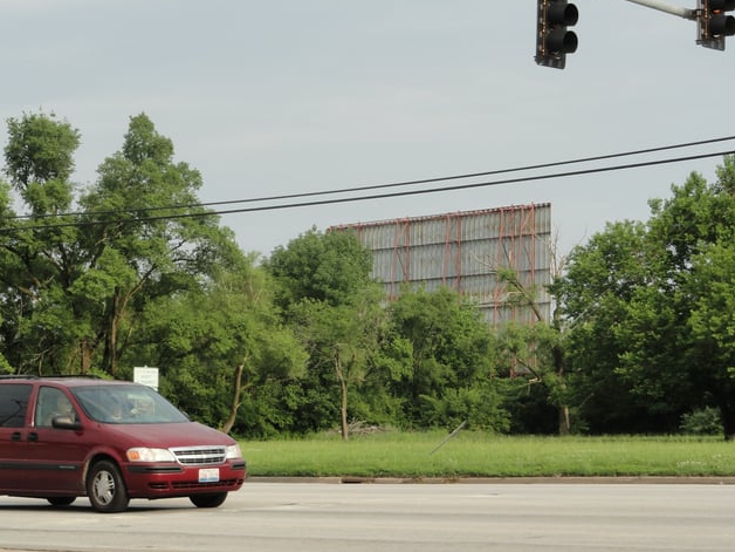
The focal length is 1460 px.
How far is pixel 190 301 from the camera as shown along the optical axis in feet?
238

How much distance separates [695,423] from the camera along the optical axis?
73.8 m

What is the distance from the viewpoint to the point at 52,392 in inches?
816

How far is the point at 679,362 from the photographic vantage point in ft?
199

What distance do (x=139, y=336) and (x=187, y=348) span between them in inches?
121

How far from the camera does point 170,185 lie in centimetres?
6921

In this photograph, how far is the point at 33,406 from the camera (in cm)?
2073

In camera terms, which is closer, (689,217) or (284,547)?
(284,547)

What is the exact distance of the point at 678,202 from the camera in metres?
66.1

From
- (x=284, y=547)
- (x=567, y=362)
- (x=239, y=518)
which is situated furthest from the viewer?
(x=567, y=362)

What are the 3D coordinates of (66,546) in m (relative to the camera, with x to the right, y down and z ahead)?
(-3.08, 2.76, 14.93)

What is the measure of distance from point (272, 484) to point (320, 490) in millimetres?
3160

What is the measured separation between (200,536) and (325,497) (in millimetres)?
7020

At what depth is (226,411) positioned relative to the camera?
78.7 meters

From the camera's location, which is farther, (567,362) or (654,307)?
(567,362)

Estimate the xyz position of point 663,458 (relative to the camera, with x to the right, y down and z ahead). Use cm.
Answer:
(598, 369, 2953)

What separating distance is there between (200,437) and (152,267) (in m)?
49.2

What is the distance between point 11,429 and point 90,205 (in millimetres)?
48015

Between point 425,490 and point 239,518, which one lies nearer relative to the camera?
point 239,518

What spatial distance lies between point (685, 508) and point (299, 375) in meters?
59.5

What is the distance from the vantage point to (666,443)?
47.3 meters

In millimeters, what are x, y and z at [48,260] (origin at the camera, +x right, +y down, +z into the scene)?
(-14870, -709, 68279)

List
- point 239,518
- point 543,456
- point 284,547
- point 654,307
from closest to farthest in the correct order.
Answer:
point 284,547 < point 239,518 < point 543,456 < point 654,307
